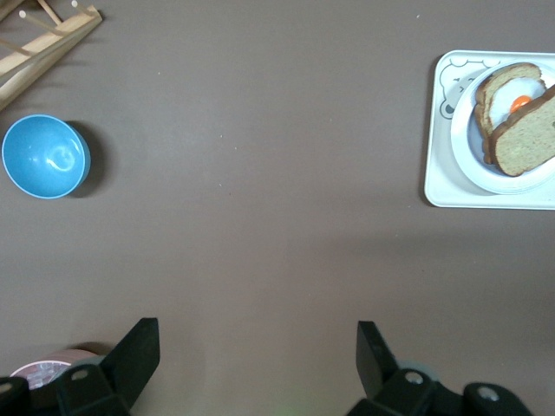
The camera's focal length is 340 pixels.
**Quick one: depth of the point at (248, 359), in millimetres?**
654 millimetres.

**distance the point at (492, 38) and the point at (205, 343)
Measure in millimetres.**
755 millimetres.

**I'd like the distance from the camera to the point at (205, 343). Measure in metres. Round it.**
0.65 metres.

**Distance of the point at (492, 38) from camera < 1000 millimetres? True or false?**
True.

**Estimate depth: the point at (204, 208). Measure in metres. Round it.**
0.61 metres.

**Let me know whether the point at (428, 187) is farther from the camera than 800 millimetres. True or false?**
False.

